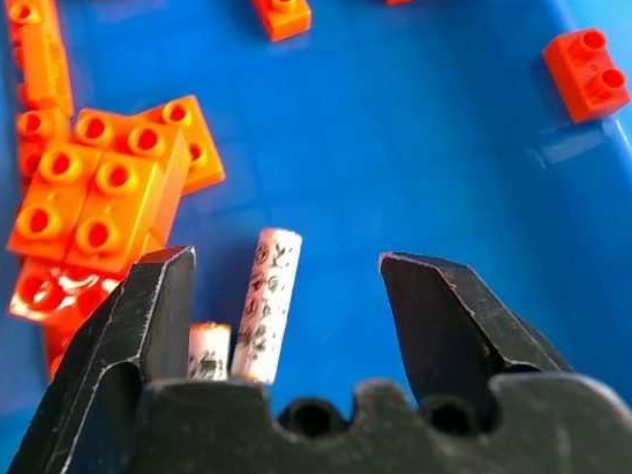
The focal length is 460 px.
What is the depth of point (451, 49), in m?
0.167
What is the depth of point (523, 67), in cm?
16.4
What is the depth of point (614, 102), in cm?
15.1
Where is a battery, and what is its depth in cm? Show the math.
Pixel: (256, 356)
Opposite edges: (246, 300), (289, 309)
Span in pixels = sqrt((289 - 246)^2 + (309 - 300)^2) = 44 px
True span ≈ 1.4 cm
Distance = focal length * true span / span in pixels = 460 * 1.4 / 44 = 14.6 cm
